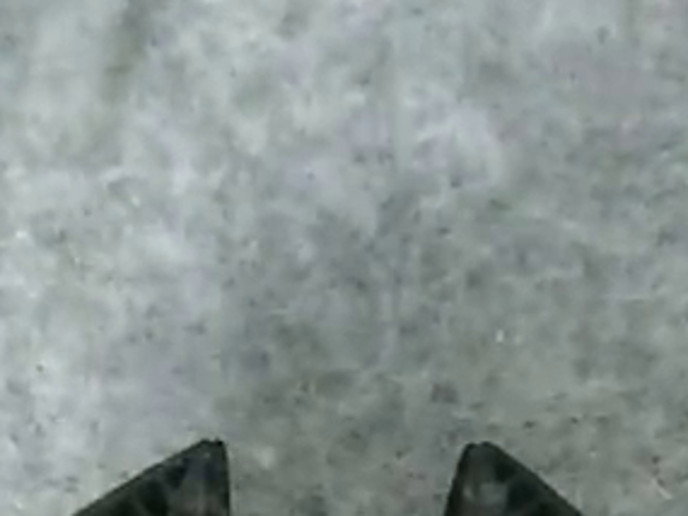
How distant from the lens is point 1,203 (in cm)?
12.4

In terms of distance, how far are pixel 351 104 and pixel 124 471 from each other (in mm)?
51

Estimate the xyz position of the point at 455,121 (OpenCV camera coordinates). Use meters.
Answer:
(0.013, -0.016, 0.127)

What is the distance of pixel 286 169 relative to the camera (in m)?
0.13

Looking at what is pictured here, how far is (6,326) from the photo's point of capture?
126 millimetres

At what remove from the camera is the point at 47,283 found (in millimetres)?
126

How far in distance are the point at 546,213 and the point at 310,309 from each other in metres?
0.03

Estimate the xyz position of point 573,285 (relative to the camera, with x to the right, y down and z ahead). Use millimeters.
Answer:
(27, 3, 131)

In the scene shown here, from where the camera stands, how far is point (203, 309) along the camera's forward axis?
0.13 m

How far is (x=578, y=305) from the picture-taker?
131 mm

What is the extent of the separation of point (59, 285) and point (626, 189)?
0.07m

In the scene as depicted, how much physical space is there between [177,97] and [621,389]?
0.06 m

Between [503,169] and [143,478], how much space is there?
0.178ft

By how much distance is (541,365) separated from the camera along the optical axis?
0.431 ft

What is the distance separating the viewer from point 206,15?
12.4cm

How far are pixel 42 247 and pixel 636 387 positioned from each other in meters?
0.07

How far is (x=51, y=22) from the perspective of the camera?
0.403 ft

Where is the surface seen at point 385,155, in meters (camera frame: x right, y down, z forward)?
(0.005, -0.012, 0.127)
